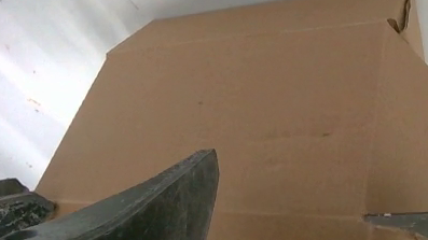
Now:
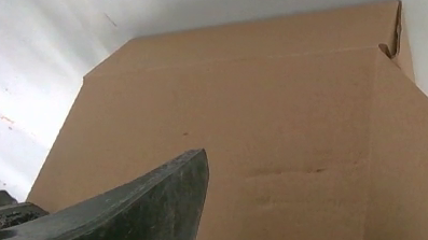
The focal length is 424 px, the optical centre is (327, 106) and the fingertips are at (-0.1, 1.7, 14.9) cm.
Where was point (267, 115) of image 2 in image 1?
[279, 86]
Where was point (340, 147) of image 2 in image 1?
[346, 113]
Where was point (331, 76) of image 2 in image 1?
[341, 50]
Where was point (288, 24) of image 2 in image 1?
[302, 4]
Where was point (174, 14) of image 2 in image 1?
out of view
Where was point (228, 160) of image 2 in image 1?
[240, 127]
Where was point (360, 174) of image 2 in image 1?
[365, 138]
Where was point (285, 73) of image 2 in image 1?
[297, 48]
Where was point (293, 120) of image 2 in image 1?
[304, 89]
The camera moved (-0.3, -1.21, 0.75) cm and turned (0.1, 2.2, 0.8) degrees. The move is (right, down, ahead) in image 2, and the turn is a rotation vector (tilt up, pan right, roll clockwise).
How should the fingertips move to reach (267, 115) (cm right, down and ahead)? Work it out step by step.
Same point in image 1: (279, 86)
Lens distortion: small
Without the rotation = (279, 86) rotated by (-0.1, -2.2, -0.8) degrees = (262, 87)
Disparity in y = 87 - 115 = -28 px
Pixels from centre = 87 - 106 = -19 px
Depth = (focal length * move down - pixels from centre * move ahead) / disparity = (424 * (-1.21) - (-19) * 0.75) / (-28) = (-513.04 - (-14.25)) / (-28) = -498.79 / (-28) = 17.8 cm
Right of the camera = (x - centre x) * depth / focal length = (267 - 327) * 17.8 / 424 = -2.5 cm
Down from the camera = (y - centre y) * depth / focal length = (115 - 106) * 17.8 / 424 = 0.4 cm
From the fingertips = (right, down, depth) - fingertips = (-2.5, 0.4, 17.8) - (-0.1, 1.7, 14.9) = (-2.4, -1.3, 2.9) cm
Between the fingers? no
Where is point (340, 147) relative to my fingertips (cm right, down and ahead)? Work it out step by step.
Same point in image 1: (346, 113)
Lens distortion: small
Without the rotation = (346, 113) rotated by (-0.1, -2.2, -0.8) degrees = (330, 114)
Disparity in y = 114 - 147 = -33 px
Pixels from centre = 114 - 106 = 8 px
Depth = (focal length * move down - pixels from centre * move ahead) / disparity = (424 * (-1.21) - 8 * 0.75) / (-33) = (-513.04 - 6) / (-33) = -519.04 / (-33) = 15.7 cm
Right of the camera = (x - centre x) * depth / focal length = (340 - 327) * 15.7 / 424 = 0.5 cm
Down from the camera = (y - centre y) * depth / focal length = (147 - 106) * 15.7 / 424 = 1.5 cm
From the fingertips = (right, down, depth) - fingertips = (0.5, 1.5, 15.7) - (-0.1, 1.7, 14.9) = (0.6, -0.2, 0.8) cm
Between the fingers? maybe
